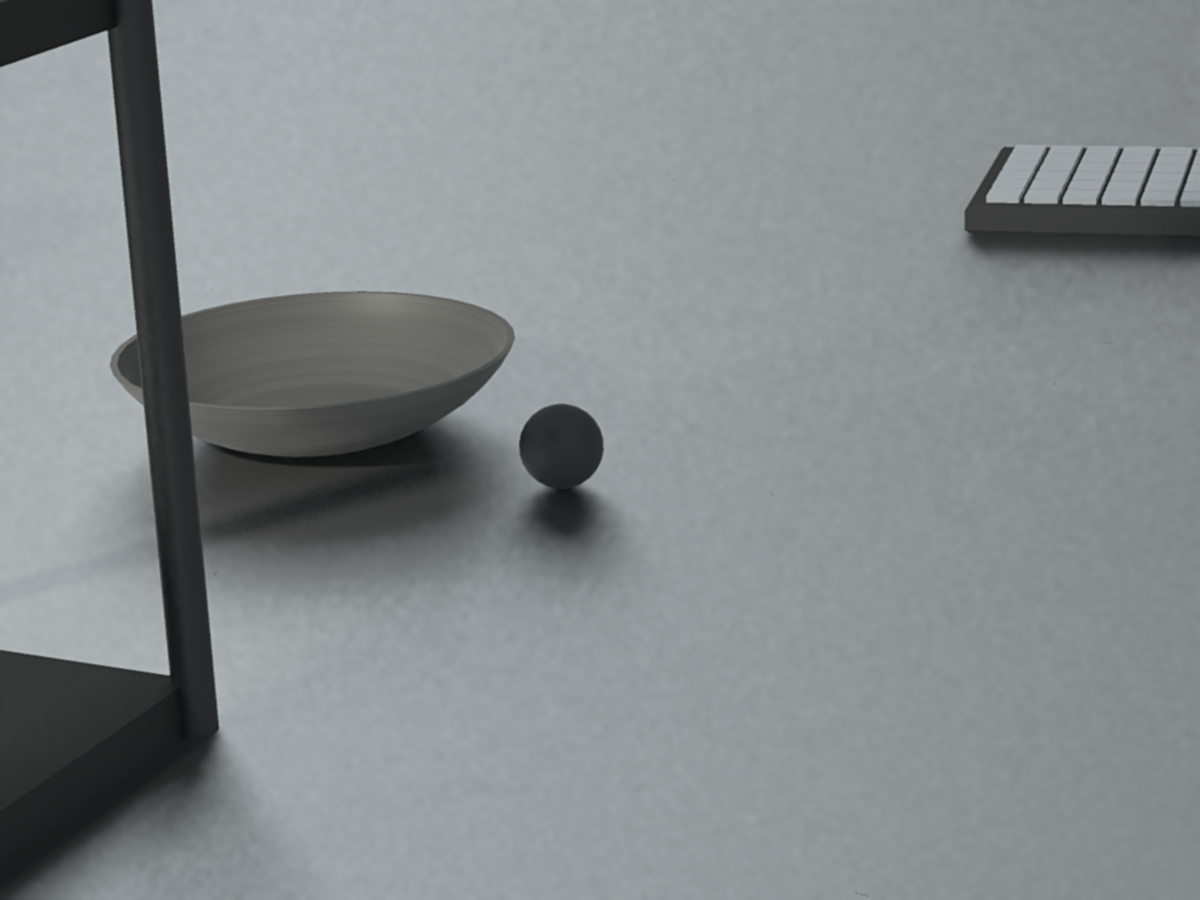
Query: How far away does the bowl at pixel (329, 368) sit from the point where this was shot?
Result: approx. 1.35 meters
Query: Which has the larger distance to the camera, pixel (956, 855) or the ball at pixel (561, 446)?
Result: the ball at pixel (561, 446)
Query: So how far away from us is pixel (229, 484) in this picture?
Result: approx. 1.24 meters
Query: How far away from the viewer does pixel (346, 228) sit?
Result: approx. 1.61 meters
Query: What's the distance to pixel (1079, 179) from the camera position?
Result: approx. 1.57 meters
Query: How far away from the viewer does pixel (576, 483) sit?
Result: approx. 1.21 meters
